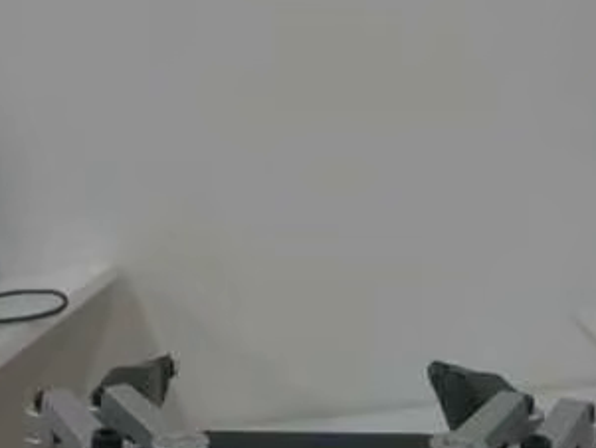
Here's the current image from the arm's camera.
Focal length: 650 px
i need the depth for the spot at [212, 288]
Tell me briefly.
71.8 centimetres from the camera.
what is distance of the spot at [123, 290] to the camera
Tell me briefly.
Roughly 73.3 centimetres from the viewpoint.
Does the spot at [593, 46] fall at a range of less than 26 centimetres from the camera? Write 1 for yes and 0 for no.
0
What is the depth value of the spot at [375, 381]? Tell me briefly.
71.0 centimetres.
